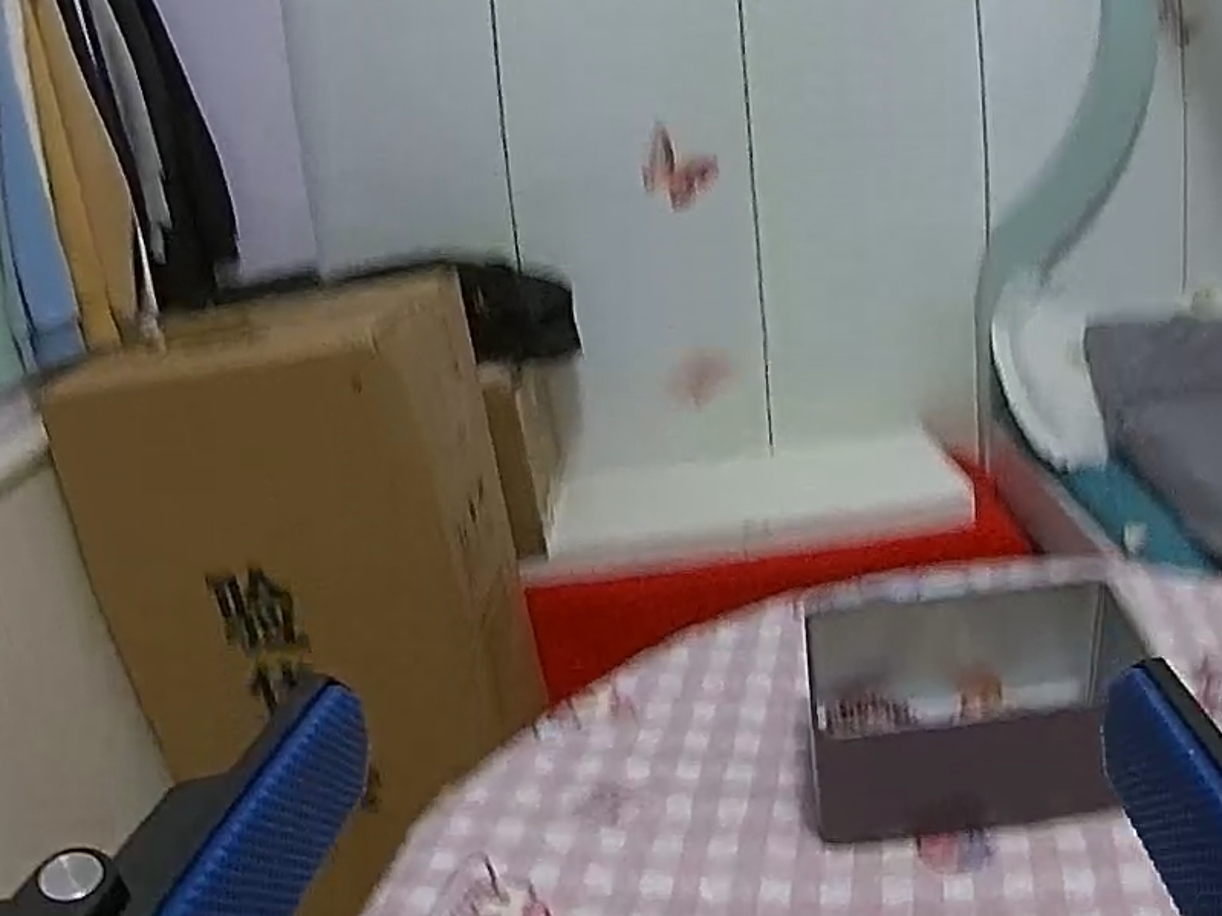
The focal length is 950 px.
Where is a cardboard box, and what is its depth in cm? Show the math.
Location: (520, 409)
Opposite edges: (513, 368), (547, 539)
Apparent size = √((547 − 513)² + (539 − 368)²) = 174 px
Physical size ≈ 25.2 cm
Distance = focal length × physical size / apparent size = 950 × 25.2 / 174 = 137.6 cm
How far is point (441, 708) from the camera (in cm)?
95.5
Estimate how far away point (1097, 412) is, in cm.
136.2
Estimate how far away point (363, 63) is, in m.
1.380
